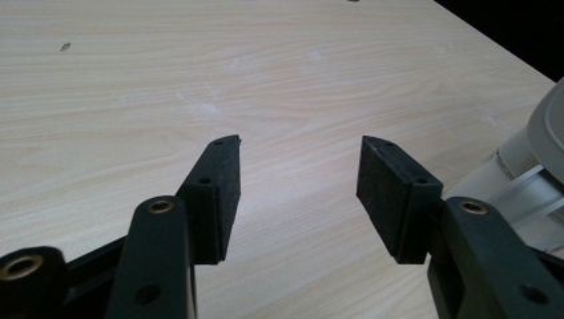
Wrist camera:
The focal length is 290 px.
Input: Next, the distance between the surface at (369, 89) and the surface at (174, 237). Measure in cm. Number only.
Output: 32.0
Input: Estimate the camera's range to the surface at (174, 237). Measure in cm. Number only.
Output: 6.3
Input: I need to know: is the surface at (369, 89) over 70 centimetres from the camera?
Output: No.
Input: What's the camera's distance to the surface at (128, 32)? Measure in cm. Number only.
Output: 29.9
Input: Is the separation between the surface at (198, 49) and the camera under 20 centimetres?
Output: No.
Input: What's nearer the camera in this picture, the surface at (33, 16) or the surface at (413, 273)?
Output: surface at (413, 273)
